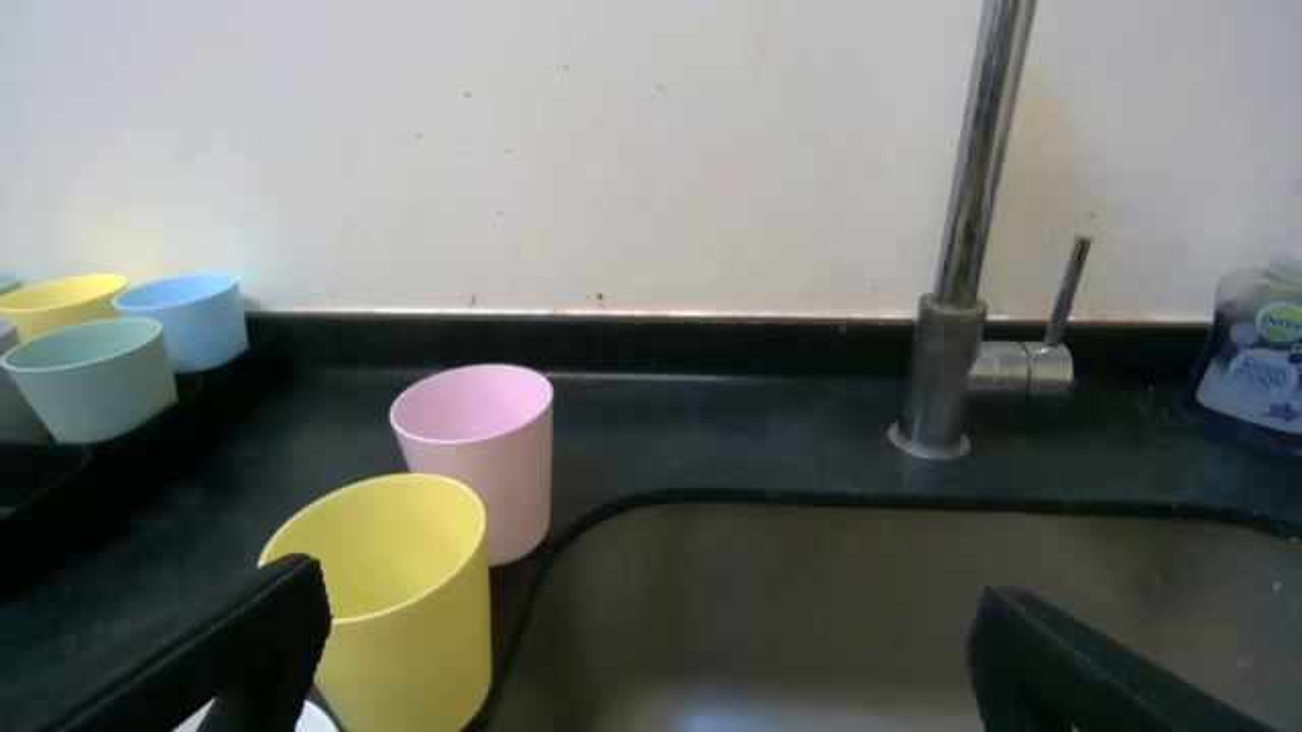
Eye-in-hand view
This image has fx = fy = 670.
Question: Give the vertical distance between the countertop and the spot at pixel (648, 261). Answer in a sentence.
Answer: It's 3.4in up.

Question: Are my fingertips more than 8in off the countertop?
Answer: no

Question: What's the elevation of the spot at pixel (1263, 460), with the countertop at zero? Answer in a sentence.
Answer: Its height is 0.0in.

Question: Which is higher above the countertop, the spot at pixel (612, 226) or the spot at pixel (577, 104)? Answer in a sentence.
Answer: The spot at pixel (577, 104) is higher.

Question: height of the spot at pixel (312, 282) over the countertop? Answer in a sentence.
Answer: It's 2.8in up.

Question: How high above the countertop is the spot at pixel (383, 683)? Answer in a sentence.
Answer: Its height is 2.0in.

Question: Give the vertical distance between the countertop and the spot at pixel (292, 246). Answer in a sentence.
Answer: It's 3.9in up.

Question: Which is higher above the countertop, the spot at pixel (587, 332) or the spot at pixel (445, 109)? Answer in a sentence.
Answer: The spot at pixel (445, 109) is higher.

